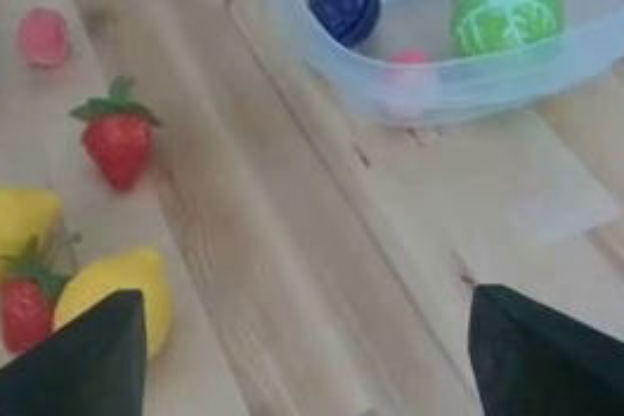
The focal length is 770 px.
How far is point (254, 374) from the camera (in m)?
0.303
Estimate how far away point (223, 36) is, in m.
0.415
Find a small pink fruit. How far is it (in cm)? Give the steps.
Pixel: (41, 27)
Edges: (43, 8), (43, 67)
Size in the image = 67 - 8 = 59 px
Real size ~ 3.2 cm
Depth = focal length * real size / size in the image = 770 * 3.2 / 59 = 41.8 cm
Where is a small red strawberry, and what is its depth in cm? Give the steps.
Pixel: (121, 119)
Edges: (97, 98), (144, 166)
Size in the image = sqrt((144 - 97)**2 + (166 - 98)**2) = 83 px
Real size ~ 3.8 cm
Depth = focal length * real size / size in the image = 770 * 3.8 / 83 = 35.3 cm
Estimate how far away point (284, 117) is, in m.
0.376
